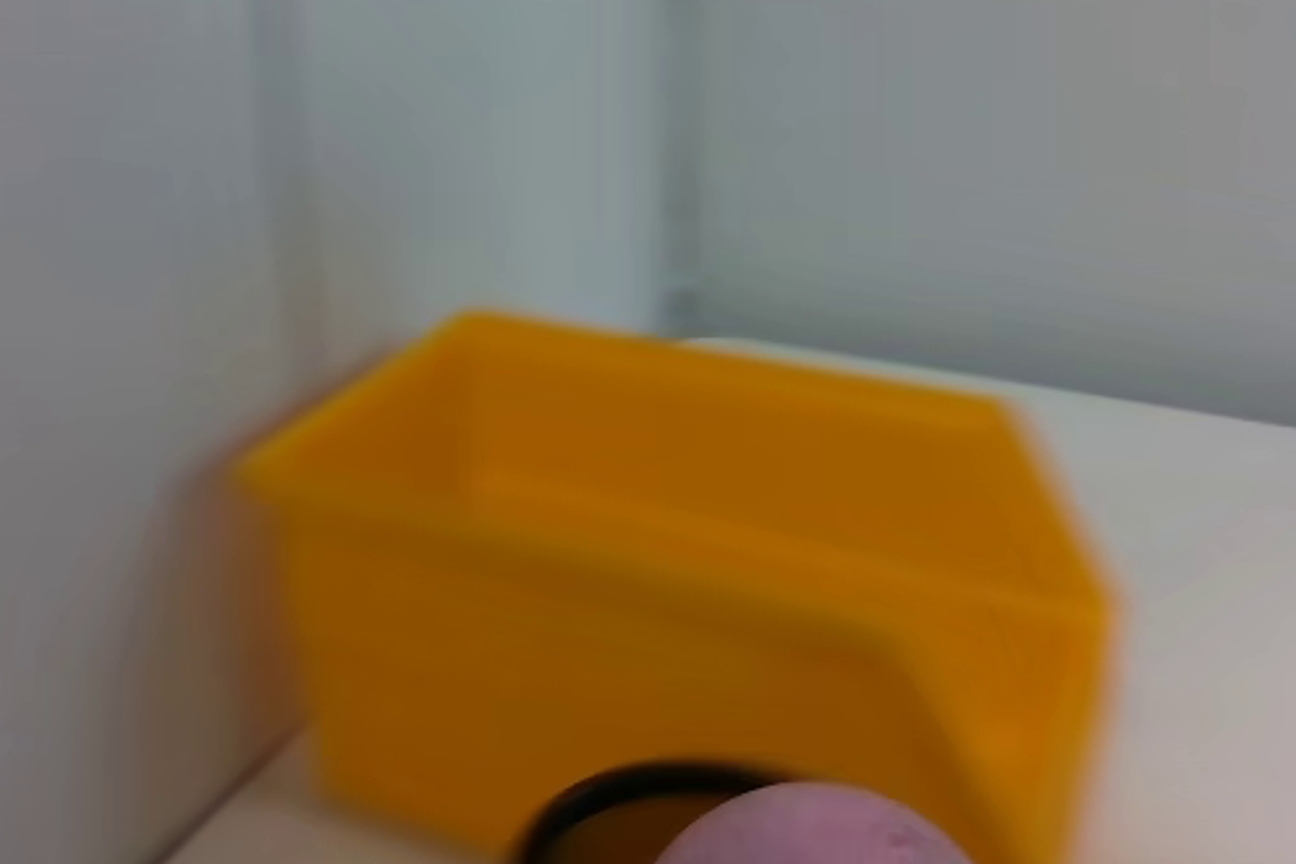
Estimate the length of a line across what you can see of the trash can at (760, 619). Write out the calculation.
True span ~ 22.8 cm
Edge pixels: (270, 558), (1104, 662)
Span in pixels = sqrt((1104 - 270)**2 + (662 - 558)**2) = 840 px
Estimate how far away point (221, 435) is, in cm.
47.8
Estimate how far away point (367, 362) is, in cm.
55.9
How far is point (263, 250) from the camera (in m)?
0.49
